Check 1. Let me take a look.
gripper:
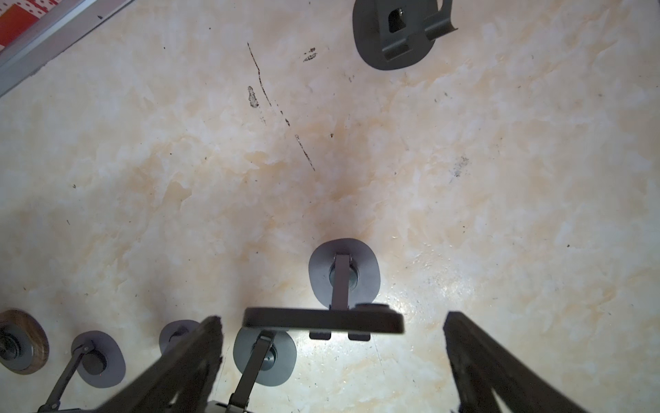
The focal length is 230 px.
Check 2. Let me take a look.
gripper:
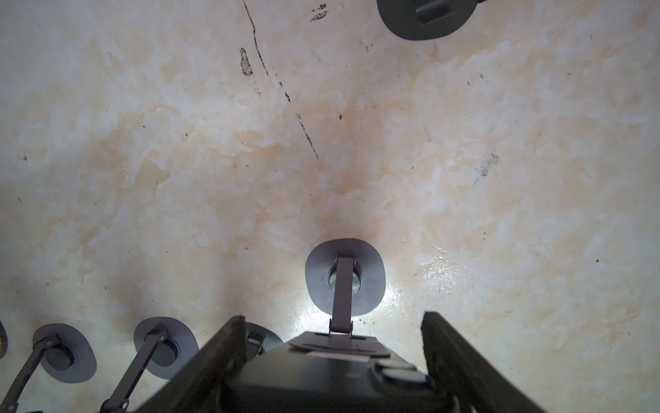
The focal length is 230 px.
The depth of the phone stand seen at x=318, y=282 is 25 centimetres.
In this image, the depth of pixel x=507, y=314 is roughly 23 centimetres.
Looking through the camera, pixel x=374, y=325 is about 25 centimetres away.
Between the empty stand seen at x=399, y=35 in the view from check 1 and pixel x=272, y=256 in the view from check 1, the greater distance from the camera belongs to pixel x=272, y=256 in the view from check 1.
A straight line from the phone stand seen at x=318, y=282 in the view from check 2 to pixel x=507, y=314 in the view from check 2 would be 19 centimetres long.
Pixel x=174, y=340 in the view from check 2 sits 28 centimetres from the camera.
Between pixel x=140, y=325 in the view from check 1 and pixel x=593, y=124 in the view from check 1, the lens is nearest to pixel x=593, y=124 in the view from check 1.
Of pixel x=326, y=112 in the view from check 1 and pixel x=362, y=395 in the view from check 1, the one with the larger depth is pixel x=362, y=395 in the view from check 1.
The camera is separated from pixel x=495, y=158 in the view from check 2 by 21 centimetres.
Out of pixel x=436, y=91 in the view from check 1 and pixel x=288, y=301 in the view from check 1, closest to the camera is pixel x=436, y=91 in the view from check 1.
